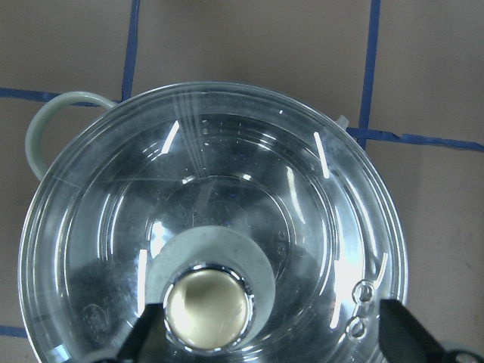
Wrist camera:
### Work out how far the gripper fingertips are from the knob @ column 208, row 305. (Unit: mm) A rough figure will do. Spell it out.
Twenty-eight millimetres.

